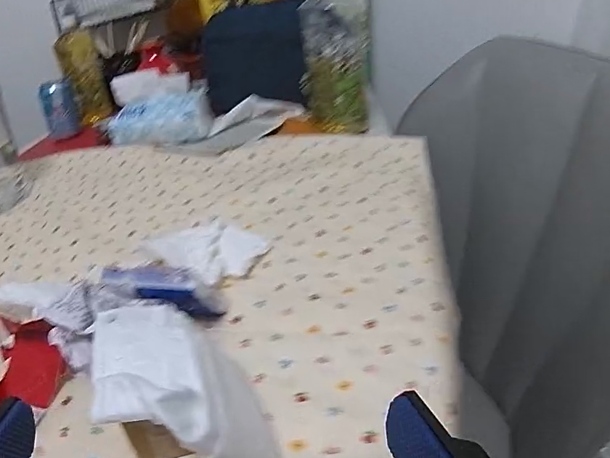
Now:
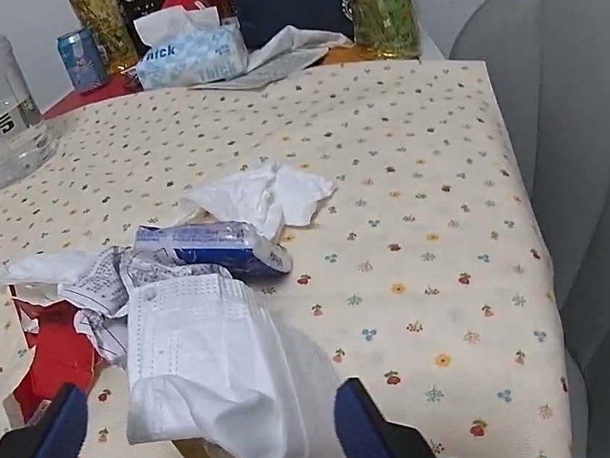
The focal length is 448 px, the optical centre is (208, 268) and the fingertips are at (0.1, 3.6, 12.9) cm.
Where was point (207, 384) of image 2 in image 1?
[152, 380]
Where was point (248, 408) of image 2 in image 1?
[181, 397]
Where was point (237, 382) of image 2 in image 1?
[174, 381]
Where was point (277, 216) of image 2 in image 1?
[219, 267]
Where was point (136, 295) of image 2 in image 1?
[101, 317]
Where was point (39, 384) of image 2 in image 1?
[11, 389]
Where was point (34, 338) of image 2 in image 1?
[9, 352]
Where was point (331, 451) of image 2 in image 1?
[247, 442]
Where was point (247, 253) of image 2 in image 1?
[191, 293]
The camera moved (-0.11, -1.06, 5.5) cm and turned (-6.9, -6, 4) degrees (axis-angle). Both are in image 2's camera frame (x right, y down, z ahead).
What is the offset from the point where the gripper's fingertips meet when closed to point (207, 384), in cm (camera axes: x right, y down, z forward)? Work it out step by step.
Same point in image 1: (152, 380)
Lens distortion: small
With the camera's turn undone = (152, 380) rotated by (6.9, 6, -4) degrees = (206, 325)
Parallax in y = 325 - 384 = -59 px
Pixels from centre = 325 - 268 = 57 px
Depth = (focal length * move down - pixels from centre * move ahead) / parallax = (448 * (-1.06) - 57 * 5.5) / (-59) = (-474.88 - 313.5) / (-59) = -788.38 / (-59) = 13.4 cm
Right of the camera = (x - centre x) * depth / focal length = (207 - 208) * 13.4 / 448 = 0.0 cm
Down from the camera = (y - centre y) * depth / focal length = (384 - 268) * 13.4 / 448 = 3.5 cm
Offset = (right, down, depth) - fingertips = (0.0, 3.5, 13.4) - (0.1, 3.6, 12.9) = (-0.1, -0.1, 0.5) cm
Between the fingers? yes
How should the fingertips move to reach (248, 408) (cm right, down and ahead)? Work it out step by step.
Same point in image 1: (181, 397)
Lens distortion: small
With the camera's turn undone = (181, 397) rotated by (6.9, 6, -4) degrees = (235, 340)
Parallax in y = 340 - 408 = -68 px
Pixels from centre = 340 - 268 = 72 px
Depth = (focal length * move down - pixels from centre * move ahead) / parallax = (448 * (-1.06) - 72 * 5.5) / (-68) = (-474.88 - 396) / (-68) = -870.88 / (-68) = 12.8 cm
Right of the camera: about 1.2 cm
Down from the camera: about 4.2 cm
Offset = (right, down, depth) - fingertips = (1.2, 4.2, 12.8) - (0.1, 3.6, 12.9) = (1.1, 0.6, -0.1) cm
Between the fingers? yes
